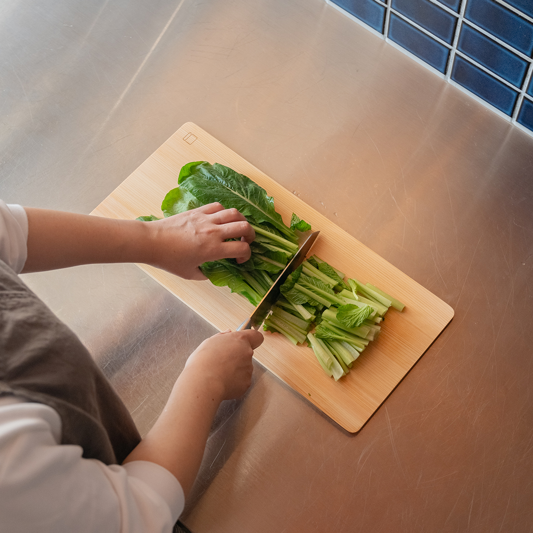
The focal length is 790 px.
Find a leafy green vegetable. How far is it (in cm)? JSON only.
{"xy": [269, 256], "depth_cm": 111.6}
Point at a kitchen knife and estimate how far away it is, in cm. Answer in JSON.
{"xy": [276, 287], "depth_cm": 110.0}
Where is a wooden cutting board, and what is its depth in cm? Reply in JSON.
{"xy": [327, 247], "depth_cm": 114.2}
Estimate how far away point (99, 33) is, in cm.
132.0
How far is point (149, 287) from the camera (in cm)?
115.4
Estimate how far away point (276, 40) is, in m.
1.281
